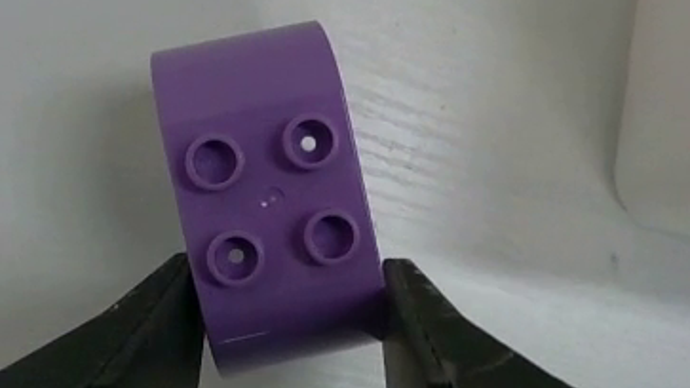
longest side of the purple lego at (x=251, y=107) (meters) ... 0.056
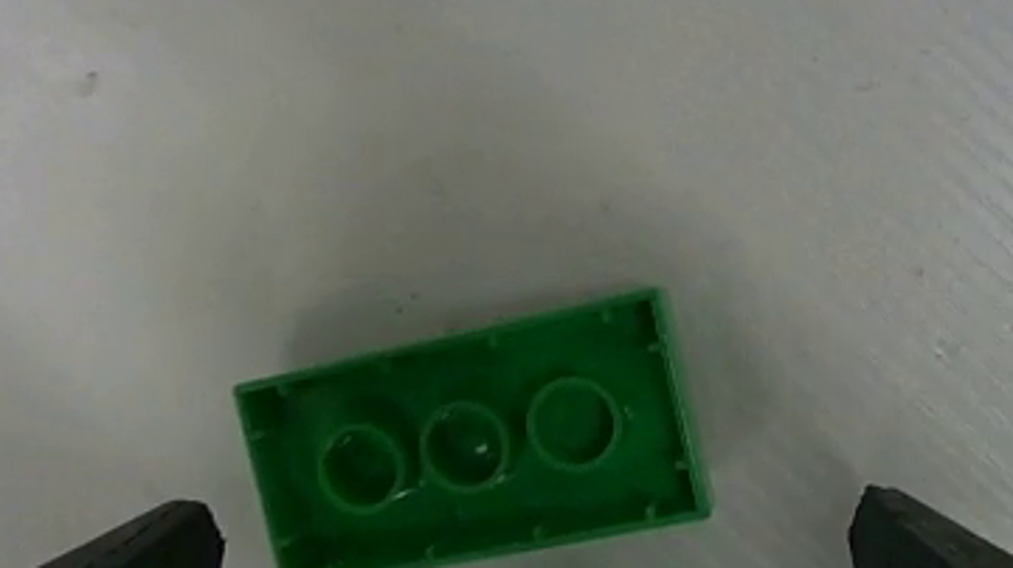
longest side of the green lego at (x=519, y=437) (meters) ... 0.062
